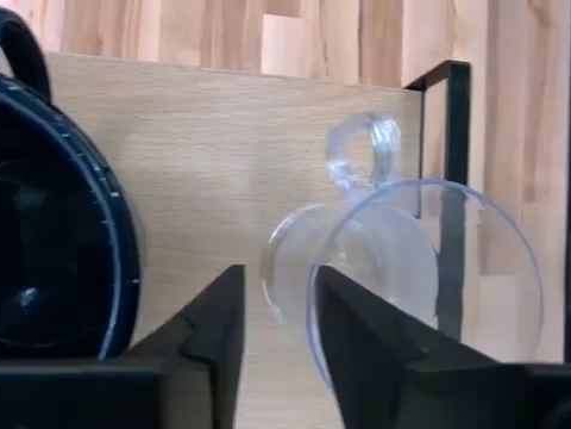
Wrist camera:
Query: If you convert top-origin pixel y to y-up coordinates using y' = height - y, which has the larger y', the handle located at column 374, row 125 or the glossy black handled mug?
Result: The handle
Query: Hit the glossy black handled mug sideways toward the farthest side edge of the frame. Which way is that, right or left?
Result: Right
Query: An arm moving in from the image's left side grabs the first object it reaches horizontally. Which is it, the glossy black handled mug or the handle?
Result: The glossy black handled mug
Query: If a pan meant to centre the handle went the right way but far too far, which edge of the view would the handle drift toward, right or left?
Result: Left
